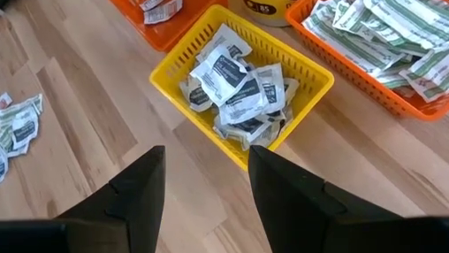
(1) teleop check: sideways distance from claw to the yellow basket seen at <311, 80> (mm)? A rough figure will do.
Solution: Should be 113 mm to the right.
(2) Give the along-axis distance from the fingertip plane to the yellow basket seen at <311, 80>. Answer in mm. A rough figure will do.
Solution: About 171 mm.
